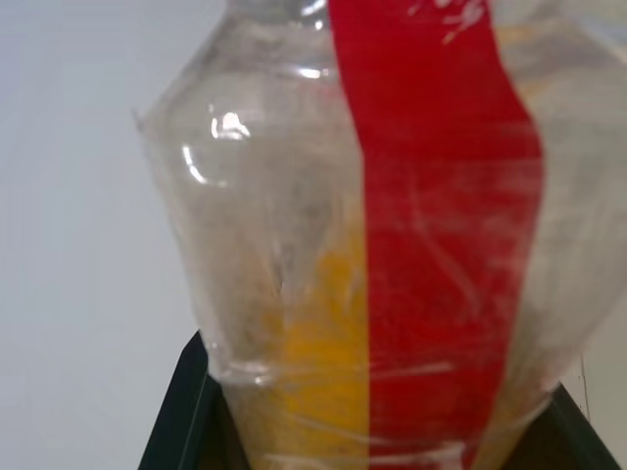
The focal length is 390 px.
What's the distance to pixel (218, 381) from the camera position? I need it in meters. 0.066 meters.
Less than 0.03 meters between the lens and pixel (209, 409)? Nope.
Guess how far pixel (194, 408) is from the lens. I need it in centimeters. 6.1 centimeters.
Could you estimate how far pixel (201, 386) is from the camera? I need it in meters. 0.064 meters.
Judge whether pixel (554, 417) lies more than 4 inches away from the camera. Nope.
